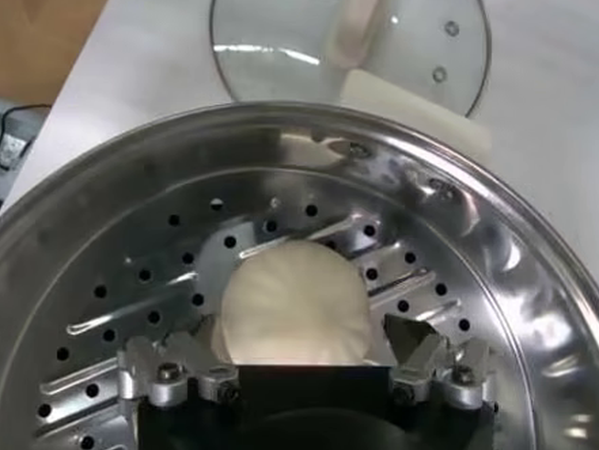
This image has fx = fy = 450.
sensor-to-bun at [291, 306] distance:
20 cm
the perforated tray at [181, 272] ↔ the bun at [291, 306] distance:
7 cm
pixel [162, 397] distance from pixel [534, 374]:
20 cm
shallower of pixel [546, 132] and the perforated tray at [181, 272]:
the perforated tray at [181, 272]
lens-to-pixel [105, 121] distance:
40 cm
